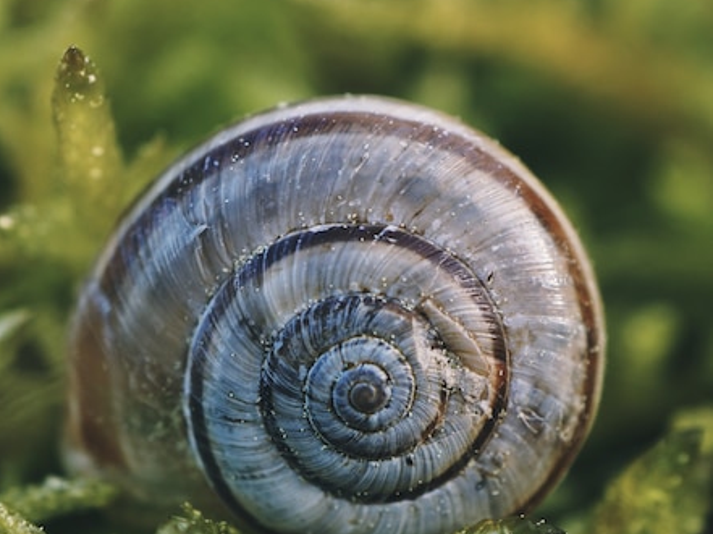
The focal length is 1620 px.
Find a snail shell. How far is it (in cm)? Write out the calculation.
Pixel: (340, 330)
Edges: (73, 345), (602, 321)
Apparent size = sqrt((602 - 73)^2 + (345 - 321)^2) = 530 px
Actual size ≈ 1.6 cm
Depth = focal length * actual size / apparent size = 1620 * 1.6 / 530 = 4.9 cm
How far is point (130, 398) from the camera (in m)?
0.052
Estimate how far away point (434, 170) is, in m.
0.049
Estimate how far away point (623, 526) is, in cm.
5.3
